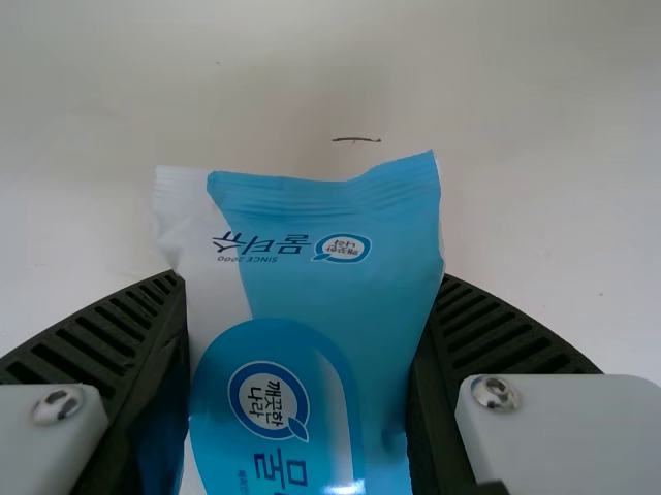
Looking through the camera, pixel column 381, row 67 is about 18 cm away.
In this image, the depth of pixel column 259, row 160 is roughly 19 cm.
As for pixel column 561, row 361 and pixel column 512, row 258, the farther away is pixel column 512, row 258.
The estimated depth of pixel column 619, row 91 from the camera is 19 cm.
The Euclidean distance from pixel column 512, row 258 to pixel column 555, row 304 measures 3 cm.
The z-distance from the camera to pixel column 555, row 304 is 20 cm.
The camera sees pixel column 515, row 25 at a depth of 18 cm.
The 3D distance between pixel column 381, row 67 and pixel column 515, row 25 comes to 6 cm.
